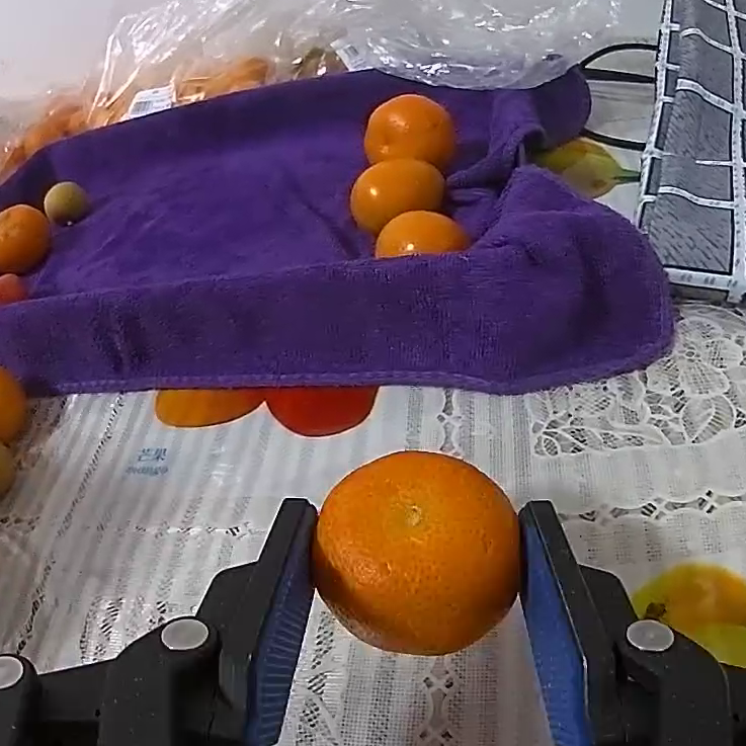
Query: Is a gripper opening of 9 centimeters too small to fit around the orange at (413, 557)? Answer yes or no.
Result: no
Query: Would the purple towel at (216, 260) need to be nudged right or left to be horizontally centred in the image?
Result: right
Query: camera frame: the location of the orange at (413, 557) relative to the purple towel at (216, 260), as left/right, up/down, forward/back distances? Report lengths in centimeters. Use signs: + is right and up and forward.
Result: [+8.9, -7.7, -16.5]
